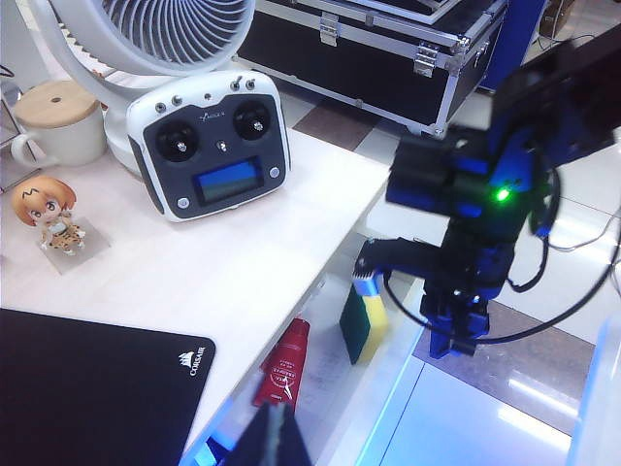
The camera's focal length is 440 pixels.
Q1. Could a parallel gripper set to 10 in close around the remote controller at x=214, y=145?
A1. Yes.

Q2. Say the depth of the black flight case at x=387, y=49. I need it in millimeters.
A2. I'd estimate 1674 mm.

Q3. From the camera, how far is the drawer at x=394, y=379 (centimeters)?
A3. The drawer at x=394, y=379 sits about 46 cm away.

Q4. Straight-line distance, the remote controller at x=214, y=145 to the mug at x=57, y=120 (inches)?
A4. Around 9 in.

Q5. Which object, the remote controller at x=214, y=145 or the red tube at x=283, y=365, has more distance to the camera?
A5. The red tube lies farther out.

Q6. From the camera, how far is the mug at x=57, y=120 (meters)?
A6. The camera is 0.56 m from the mug at x=57, y=120.

